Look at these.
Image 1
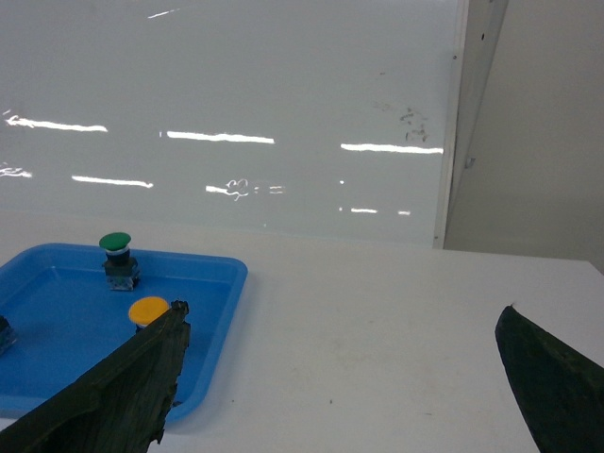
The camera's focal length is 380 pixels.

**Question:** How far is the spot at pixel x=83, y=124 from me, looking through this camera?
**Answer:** Approximately 69 cm.

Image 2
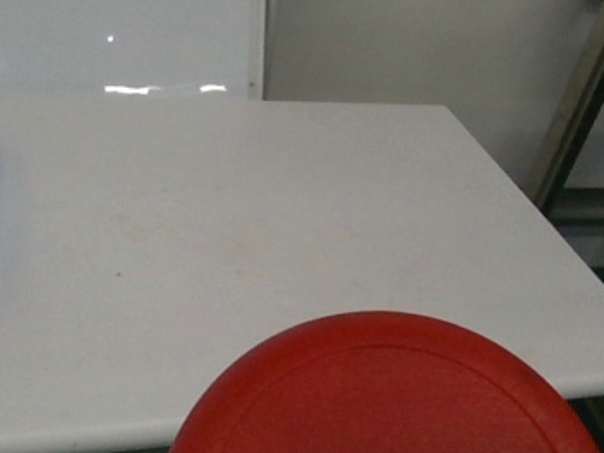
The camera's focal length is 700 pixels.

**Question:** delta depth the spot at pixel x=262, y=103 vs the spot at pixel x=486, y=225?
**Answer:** Just about 14 cm.

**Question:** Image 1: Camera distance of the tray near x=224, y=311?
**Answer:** It's about 46 cm away.

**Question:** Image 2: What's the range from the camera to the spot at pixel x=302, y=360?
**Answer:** The camera is 7 cm from the spot at pixel x=302, y=360.

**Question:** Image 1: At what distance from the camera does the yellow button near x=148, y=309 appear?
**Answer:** Looks like 38 cm.

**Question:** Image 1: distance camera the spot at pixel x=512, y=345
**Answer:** 9 cm.

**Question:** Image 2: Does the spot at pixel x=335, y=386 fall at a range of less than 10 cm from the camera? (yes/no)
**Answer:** Yes.

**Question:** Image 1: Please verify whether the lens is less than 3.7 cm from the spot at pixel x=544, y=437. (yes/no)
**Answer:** No.

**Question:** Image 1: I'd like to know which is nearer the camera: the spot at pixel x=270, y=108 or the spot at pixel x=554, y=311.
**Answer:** That's the spot at pixel x=554, y=311.

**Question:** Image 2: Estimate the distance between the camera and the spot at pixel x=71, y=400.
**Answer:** That's 46 cm.

